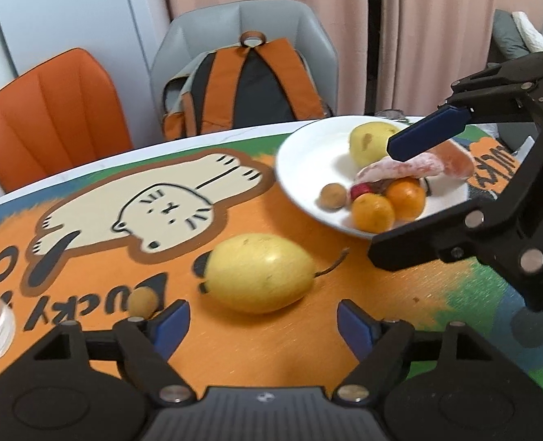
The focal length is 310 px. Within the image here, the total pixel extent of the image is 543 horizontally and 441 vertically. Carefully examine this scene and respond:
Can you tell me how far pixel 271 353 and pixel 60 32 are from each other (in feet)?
3.591

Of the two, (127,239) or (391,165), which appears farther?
(127,239)

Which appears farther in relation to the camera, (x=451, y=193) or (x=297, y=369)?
(x=451, y=193)

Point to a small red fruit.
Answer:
(360, 190)

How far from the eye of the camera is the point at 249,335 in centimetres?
22.9

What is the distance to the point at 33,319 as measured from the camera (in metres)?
0.242

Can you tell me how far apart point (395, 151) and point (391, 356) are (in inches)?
5.37

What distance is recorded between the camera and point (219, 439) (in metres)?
0.042

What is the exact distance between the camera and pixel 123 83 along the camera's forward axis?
84.9 cm

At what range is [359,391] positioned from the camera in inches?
2.34

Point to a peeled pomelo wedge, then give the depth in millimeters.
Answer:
(398, 170), 264 millimeters

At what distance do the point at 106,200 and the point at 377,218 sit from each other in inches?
13.09

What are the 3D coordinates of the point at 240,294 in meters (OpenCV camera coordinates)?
(-0.022, 0.052, 0.207)

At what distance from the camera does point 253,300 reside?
0.679 ft

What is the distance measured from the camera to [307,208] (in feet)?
0.857

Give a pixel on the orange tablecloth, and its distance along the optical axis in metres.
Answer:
(276, 352), 0.217 metres

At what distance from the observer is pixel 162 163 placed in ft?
1.336

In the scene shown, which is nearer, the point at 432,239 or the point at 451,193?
the point at 432,239

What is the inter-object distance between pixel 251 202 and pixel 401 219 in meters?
0.159

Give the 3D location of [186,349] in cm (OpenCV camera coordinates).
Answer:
(-6.9, 10.3, 22.2)

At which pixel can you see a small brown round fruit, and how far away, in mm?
(333, 195), 292 mm
